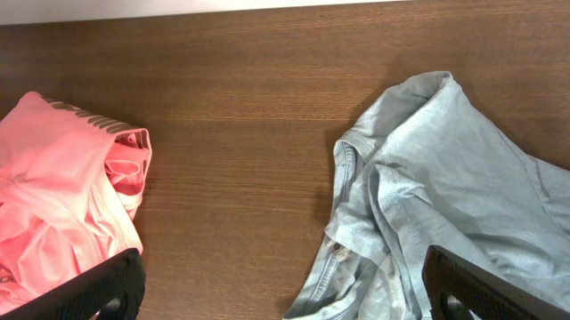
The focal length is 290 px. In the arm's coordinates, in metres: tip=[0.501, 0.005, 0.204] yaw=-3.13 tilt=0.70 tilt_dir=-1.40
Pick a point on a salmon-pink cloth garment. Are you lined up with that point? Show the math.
Salmon-pink cloth garment: at (76, 154)
Going straight down, the gripper lands at: (311, 240)
Error right in the image ≈ -0.229 m
Error up in the image ≈ 0.082 m
Image right, in the arm's axes = (cos(yaw), sin(yaw)) = (cos(-3.13), sin(-3.13)) = (-1.000, -0.012)
Image up, in the arm's axes = (-sin(yaw), cos(yaw)) = (0.012, -1.000)
Move = error right * image right + error up * image up = -0.229 * (-1.000, -0.012) + 0.082 * (0.012, -1.000) = (0.230, -0.079) m
Goal = tip + move = (0.501, 0.005) + (0.230, -0.079) = (0.731, -0.074) m
Distance to move = sqrt(0.230^2 + (-0.079)^2) = 0.243 m
Lined up (within 0.02 m)? 0.243 >= 0.02, so no
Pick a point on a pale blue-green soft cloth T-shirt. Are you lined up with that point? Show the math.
Pale blue-green soft cloth T-shirt: at (440, 185)
Going straight down, the gripper lands at: (311, 240)
Error right in the image ≈ 0.128 m
Error up in the image ≈ 0.054 m
Image right, in the arm's axes = (cos(yaw), sin(yaw)) = (cos(-3.13), sin(-3.13)) = (-1.000, -0.012)
Image up, in the arm's axes = (-sin(yaw), cos(yaw)) = (0.012, -1.000)
Move = error right * image right + error up * image up = 0.128 * (-1.000, -0.012) + 0.054 * (0.012, -1.000) = (-0.127, -0.056) m
Goal = tip + move = (0.501, 0.005) + (-0.127, -0.056) = (0.374, -0.051) m
Distance to move = sqrt((-0.127)^2 + (-0.056)^2) = 0.139 m
Lined up (within 0.02 m)? 0.139 >= 0.02, so no
